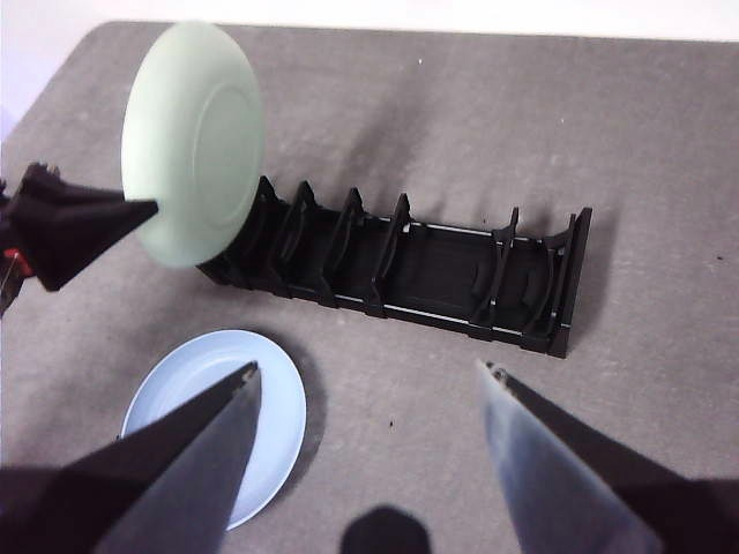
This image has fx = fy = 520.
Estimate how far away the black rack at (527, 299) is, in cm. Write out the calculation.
Physical size ≈ 13.0 cm
Edges: (381, 317), (404, 194)
Apparent size = √((404 - 381)² + (317 - 194)²) = 125 px
Distance = focal length · physical size / apparent size = 520 · 13.0 / 125 = 54.1 cm
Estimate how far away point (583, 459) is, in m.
0.086
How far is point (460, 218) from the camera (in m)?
0.588
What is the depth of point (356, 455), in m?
0.498
